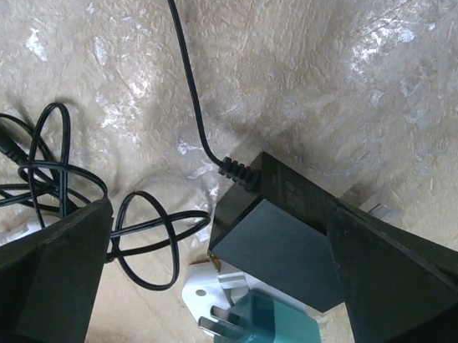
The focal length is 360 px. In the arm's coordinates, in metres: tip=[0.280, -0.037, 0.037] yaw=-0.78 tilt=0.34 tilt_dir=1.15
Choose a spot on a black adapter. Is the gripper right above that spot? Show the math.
Black adapter: pixel (269, 239)
Where the gripper would land: (224, 183)
Offset right in the picture ≈ 0.022 m
Offset up in the picture ≈ -0.012 m
Picture right, in the arm's axes = (cos(yaw), sin(yaw)) = (cos(-0.78), sin(-0.78)) = (0.711, -0.703)
Picture up, in the arm's axes = (-sin(yaw), cos(yaw)) = (0.703, 0.711)
Move = offset right × picture right + offset up × picture up = 0.022 × (0.711, -0.703) + (-0.012) × (0.703, 0.711) = (0.007, -0.024) m
Target = tip + move = (0.280, -0.037) + (0.007, -0.024) = (0.287, -0.061) m
Length of the move = √(0.007² + (-0.024)²) = 0.025 m
Lined up (within 0.02 m)? 0.025 ≥ 0.02, so no
